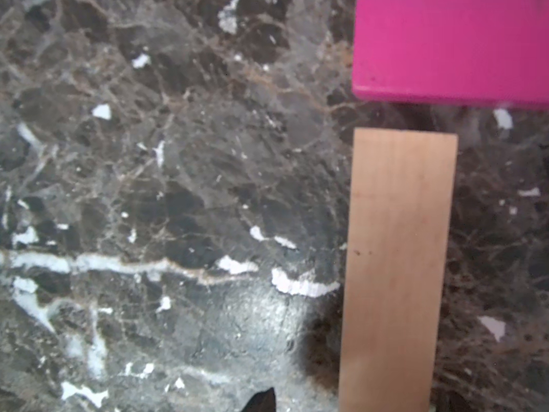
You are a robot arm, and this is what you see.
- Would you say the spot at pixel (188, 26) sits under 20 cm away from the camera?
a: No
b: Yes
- b
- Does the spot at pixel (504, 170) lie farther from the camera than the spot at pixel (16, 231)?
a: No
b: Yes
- a
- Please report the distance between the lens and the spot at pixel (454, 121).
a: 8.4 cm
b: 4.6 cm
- a
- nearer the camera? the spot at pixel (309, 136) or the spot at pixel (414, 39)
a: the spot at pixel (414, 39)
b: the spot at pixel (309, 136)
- a
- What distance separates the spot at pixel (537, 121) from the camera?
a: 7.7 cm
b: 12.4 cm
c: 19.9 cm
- a
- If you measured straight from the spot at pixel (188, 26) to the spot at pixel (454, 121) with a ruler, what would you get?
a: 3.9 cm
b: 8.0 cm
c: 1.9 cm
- b
